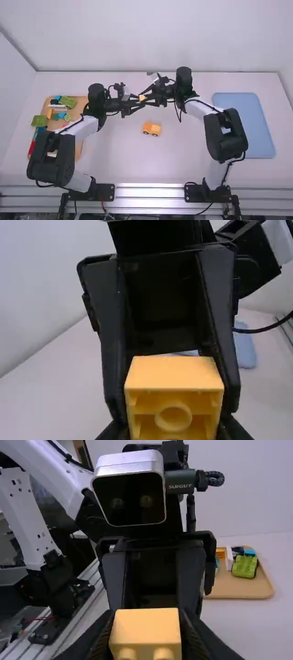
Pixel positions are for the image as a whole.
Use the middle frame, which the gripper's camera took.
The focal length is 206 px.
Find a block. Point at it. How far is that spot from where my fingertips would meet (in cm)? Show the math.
Where the fingertips would meet: at (173, 412), depth ≈ 9.5 cm
Block: at (173, 404), depth ≈ 6.7 cm
Ahead = object depth − fingertip depth = 6.7 − 9.5 = -2.8 cm
Right of the fingertips ≈ 0.0 cm
Down from the fingertips ≈ -1.3 cm
Straight-line distance = √(ahead² + right² + down²) = √((-2.8)² + 0.0² + (-1.3)²) = 3.1 cm
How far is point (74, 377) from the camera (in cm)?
43.5
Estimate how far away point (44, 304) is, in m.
0.52
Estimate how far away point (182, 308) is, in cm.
13.2
